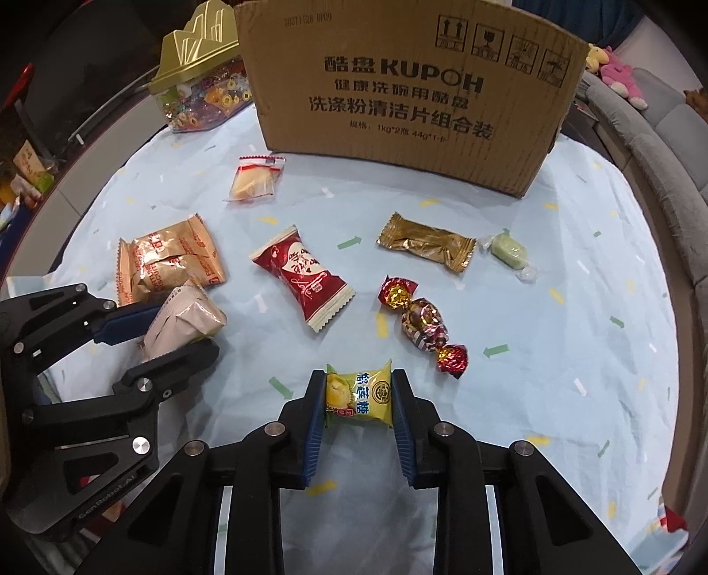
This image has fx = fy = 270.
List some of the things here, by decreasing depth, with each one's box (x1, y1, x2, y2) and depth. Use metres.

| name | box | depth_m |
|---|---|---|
| gold wrapped candy | [377, 212, 476, 273] | 0.159 |
| light green candy | [491, 231, 528, 269] | 0.157 |
| red candy packet | [250, 226, 354, 332] | 0.143 |
| orange snack packet | [116, 214, 226, 306] | 0.135 |
| brown twist-wrapped candy | [378, 276, 469, 379] | 0.130 |

